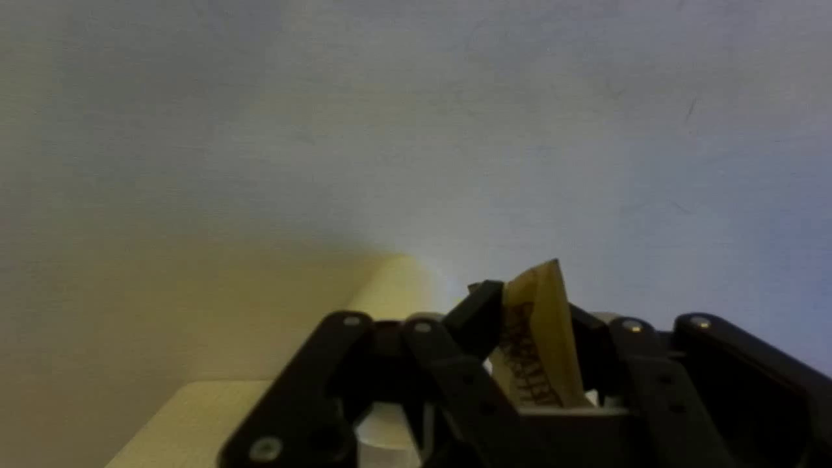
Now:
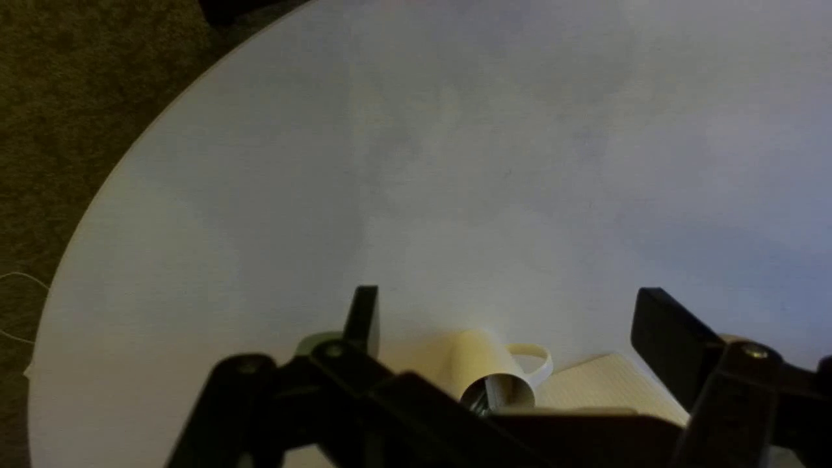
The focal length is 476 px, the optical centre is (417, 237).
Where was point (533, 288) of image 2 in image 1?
[526, 226]
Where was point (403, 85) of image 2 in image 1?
out of view
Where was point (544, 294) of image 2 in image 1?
[539, 242]
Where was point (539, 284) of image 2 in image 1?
[537, 221]
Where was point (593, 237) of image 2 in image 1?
[660, 171]
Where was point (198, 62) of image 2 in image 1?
out of view
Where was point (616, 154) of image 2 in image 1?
[765, 24]
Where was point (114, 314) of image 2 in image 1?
out of view
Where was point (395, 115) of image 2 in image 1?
out of view
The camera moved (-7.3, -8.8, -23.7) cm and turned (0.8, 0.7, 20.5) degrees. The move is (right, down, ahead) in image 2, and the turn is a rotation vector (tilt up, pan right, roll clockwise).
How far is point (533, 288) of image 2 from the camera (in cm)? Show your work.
In image 1: (526, 226)
Lens distortion: small
Without the rotation = (526, 226) rotated by (-0.8, -0.7, -20.5) degrees = (510, 196)
Parallax in y = 196 - 288 = -92 px
Pixels from centre = 196 - 237 = -41 px
Depth = (focal length * move down - pixels from centre * move ahead) / parallax = (476 * (-8.8) - (-41) * (-23.7)) / (-92) = (-4188.8 - 971.7) / (-92) = -5160.5 / (-92) = 56.1 cm
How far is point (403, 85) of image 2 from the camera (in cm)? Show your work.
In image 1: out of view, so can't triangulate
Estimated depth: about 47.5 cm
